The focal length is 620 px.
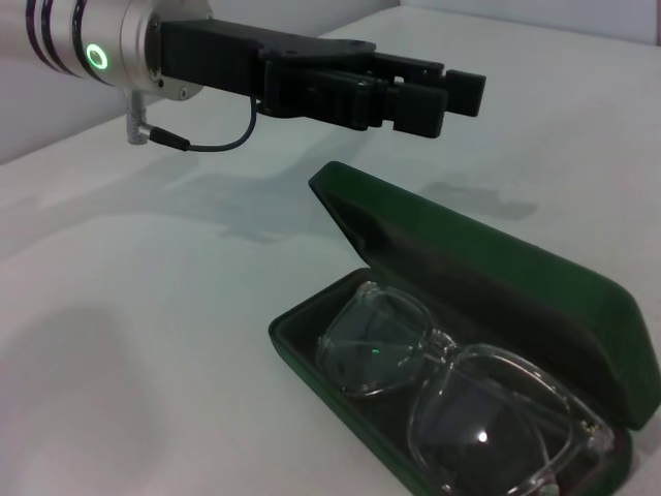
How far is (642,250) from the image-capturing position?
0.326m

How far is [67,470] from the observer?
0.947ft

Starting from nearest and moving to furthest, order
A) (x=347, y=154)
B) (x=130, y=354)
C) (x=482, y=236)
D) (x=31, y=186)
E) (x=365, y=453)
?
(x=482, y=236), (x=365, y=453), (x=130, y=354), (x=347, y=154), (x=31, y=186)

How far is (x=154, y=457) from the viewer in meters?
0.283

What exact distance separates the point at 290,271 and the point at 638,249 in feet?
0.633

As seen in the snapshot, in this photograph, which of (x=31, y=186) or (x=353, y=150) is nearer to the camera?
(x=353, y=150)

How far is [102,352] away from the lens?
0.357 metres

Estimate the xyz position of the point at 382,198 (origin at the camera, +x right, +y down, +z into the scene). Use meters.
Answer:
(0.018, -0.020, 0.244)

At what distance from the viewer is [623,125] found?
43.4cm

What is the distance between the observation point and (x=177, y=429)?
0.963ft

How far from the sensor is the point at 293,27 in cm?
76.4

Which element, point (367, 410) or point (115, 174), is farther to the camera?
point (115, 174)

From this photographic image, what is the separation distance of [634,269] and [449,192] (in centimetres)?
13.4

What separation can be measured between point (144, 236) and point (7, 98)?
30.4 cm

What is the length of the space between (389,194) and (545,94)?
31.0 cm

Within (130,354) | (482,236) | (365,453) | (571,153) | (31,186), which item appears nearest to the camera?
(482,236)

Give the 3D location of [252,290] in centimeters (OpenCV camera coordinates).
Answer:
(-5.1, 2.5, 37.4)

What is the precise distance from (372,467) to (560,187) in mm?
224

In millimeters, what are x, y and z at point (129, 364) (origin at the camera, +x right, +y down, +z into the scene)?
(-113, 62, 343)

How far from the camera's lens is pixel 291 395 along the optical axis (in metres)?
0.293

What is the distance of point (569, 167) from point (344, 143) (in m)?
0.191

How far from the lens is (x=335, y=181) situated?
265 mm

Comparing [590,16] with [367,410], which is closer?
[367,410]
